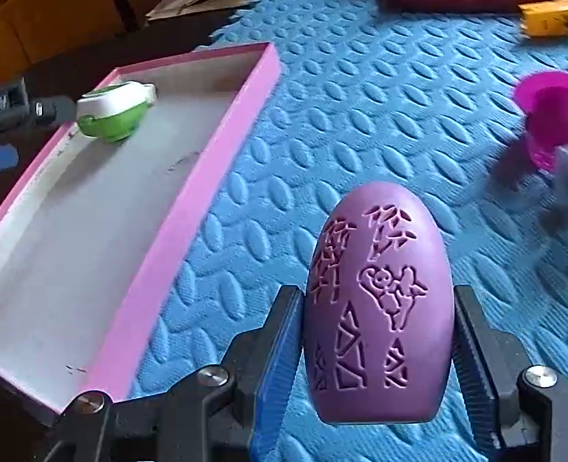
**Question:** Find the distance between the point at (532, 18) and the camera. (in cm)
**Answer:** 27.2 centimetres

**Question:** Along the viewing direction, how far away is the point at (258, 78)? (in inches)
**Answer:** 11.7 inches

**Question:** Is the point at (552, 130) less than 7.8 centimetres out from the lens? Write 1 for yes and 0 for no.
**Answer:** 0

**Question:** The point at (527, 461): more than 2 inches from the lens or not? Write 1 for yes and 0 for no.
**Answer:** 1

